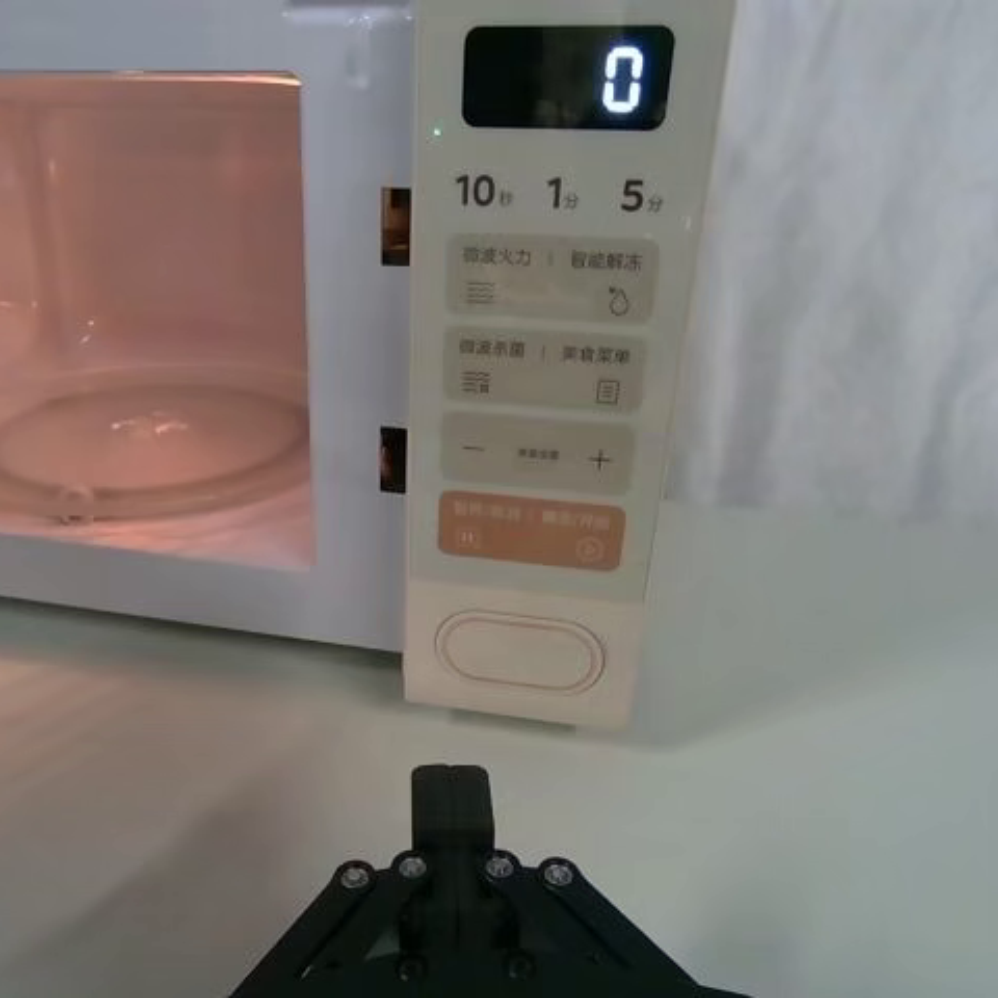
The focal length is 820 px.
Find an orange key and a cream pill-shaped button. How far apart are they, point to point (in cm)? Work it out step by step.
Orange key: at (531, 531), depth ≈ 25.7 cm
Cream pill-shaped button: at (518, 651), depth ≈ 27.6 cm
Gap across the image ≈ 4.1 cm
Depth gap = 27.6 − 25.7 = 1.9 cm
Total distance = √(gap across the image² + depth gap²) = √(4.1² + 1.9²) = 4.5 cm
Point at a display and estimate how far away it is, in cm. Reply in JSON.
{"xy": [564, 82], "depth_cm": 20.6}
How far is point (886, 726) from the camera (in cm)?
31.2
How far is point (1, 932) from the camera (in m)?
0.223
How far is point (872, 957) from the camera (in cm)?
22.4
